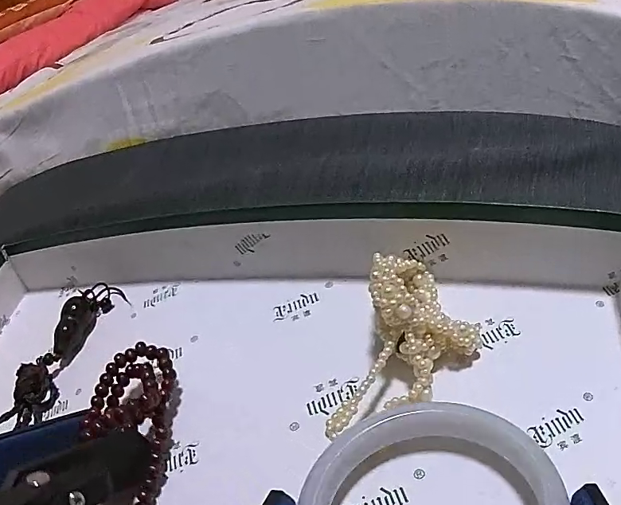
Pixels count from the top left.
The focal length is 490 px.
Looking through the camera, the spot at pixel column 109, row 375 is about 174 millimetres away.
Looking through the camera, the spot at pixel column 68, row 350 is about 208 millimetres away.
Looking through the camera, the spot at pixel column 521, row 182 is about 261 millimetres away.
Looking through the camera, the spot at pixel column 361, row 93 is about 386 millimetres away.
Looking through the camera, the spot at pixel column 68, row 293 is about 257 millimetres away.
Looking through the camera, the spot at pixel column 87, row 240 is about 237 millimetres away.
